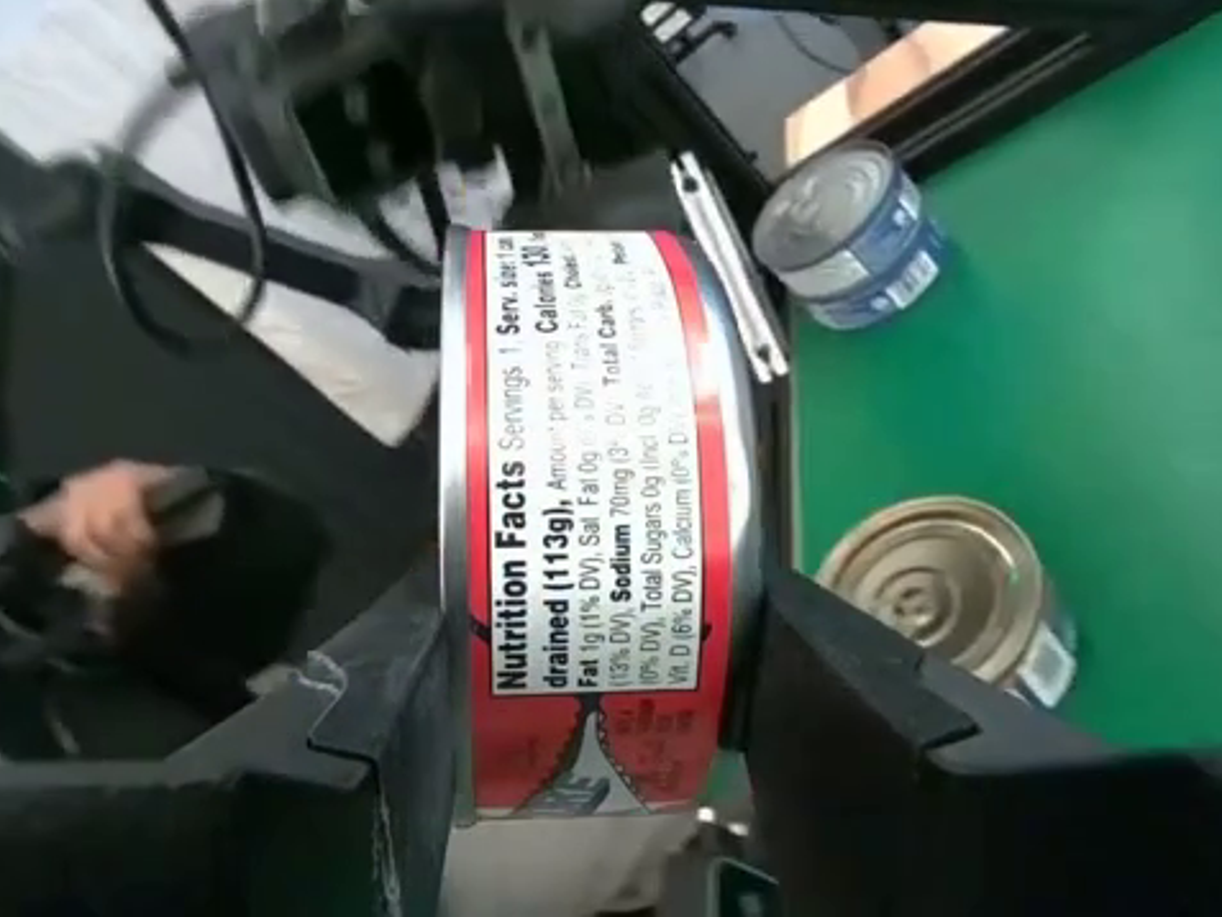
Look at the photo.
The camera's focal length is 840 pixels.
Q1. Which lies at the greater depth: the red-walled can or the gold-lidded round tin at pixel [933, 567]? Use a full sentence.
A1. Between the red-walled can and the gold-lidded round tin at pixel [933, 567], the object deeper in the scene is the gold-lidded round tin.

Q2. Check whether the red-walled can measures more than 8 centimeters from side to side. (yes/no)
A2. No.

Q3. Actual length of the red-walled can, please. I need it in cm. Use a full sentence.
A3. The true length of the red-walled can, not its pixel size, is 6.8 centimeters.

